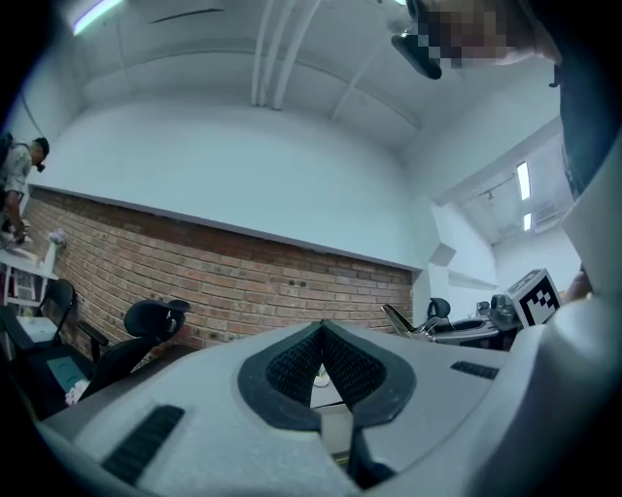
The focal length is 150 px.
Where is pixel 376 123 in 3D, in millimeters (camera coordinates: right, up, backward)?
(747, 1529, -1385)

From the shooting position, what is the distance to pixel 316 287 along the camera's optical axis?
88.2 centimetres

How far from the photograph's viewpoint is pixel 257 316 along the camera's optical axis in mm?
708

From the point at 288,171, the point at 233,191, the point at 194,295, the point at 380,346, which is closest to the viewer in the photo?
the point at 380,346

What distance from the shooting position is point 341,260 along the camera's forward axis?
100.5cm

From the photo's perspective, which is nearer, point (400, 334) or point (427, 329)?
point (427, 329)

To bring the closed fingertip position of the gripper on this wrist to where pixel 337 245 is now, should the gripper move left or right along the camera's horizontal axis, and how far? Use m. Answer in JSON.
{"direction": "right", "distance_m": 0.129}

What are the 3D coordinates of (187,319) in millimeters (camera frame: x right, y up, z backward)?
(-655, -364, -566)

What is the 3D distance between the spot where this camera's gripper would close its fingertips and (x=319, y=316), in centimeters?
80.5

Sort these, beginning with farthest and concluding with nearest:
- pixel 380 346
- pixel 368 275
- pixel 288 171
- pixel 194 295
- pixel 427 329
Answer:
pixel 368 275, pixel 288 171, pixel 194 295, pixel 427 329, pixel 380 346

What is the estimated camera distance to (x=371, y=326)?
936 mm

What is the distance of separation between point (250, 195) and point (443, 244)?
1528 millimetres

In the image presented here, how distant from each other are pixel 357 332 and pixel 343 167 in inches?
51.35

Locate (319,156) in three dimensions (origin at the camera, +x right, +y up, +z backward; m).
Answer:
(0.033, 0.746, -1.068)

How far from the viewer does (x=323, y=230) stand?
2.856ft

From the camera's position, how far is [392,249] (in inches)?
41.60

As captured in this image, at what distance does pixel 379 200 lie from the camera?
118.1 centimetres

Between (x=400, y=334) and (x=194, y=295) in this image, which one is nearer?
(x=400, y=334)

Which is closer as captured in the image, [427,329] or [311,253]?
[427,329]

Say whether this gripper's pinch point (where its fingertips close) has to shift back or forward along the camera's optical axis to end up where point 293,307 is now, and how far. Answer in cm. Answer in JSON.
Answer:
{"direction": "forward", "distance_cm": 68.7}

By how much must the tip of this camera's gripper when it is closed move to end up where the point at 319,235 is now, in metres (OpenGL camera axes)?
(0.016, 0.133, -0.739)

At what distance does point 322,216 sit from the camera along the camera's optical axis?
89.8cm

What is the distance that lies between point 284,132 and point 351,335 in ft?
4.682

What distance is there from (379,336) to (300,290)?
796mm

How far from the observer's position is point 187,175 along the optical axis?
2.127 ft

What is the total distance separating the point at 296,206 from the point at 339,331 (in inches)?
32.89

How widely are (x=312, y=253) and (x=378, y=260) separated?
1.567 feet
